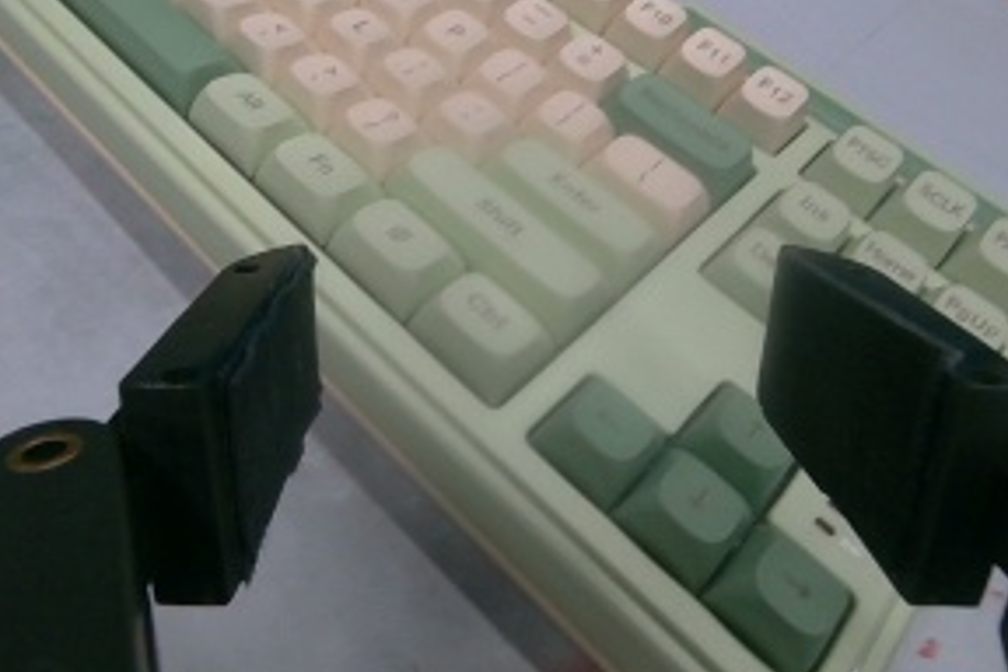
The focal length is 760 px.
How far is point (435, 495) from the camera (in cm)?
14.1
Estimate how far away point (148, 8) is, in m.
0.175
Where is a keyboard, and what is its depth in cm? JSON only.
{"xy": [383, 82], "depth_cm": 17.7}
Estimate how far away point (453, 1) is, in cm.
20.1
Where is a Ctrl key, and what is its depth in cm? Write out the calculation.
Location: (474, 327)
Edge pixels: (441, 294), (528, 381)
Span in pixels = sqrt((528 - 441)**2 + (381 - 294)**2) = 123 px
True span ~ 2.2 cm
Distance = focal length * true span / span in pixels = 760 * 2.2 / 123 = 13.6 cm
